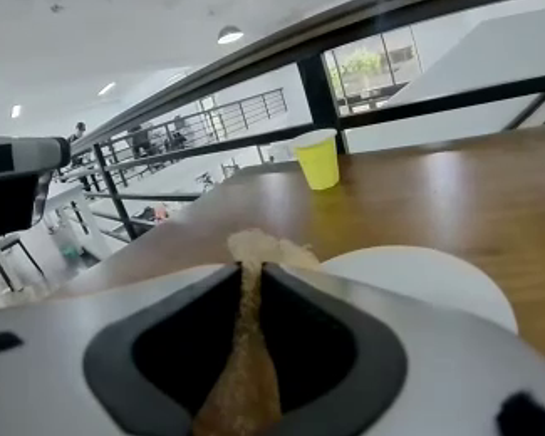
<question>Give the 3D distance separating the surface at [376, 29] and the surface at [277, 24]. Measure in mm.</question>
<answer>5994 mm</answer>
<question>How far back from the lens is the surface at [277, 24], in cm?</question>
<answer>473.2 cm</answer>
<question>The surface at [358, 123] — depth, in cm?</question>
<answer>51.5 cm</answer>
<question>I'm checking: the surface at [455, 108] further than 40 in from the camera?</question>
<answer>nope</answer>
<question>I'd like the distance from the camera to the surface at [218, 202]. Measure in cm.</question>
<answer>47.2 cm</answer>
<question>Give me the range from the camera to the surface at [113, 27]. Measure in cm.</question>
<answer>331.4 cm</answer>
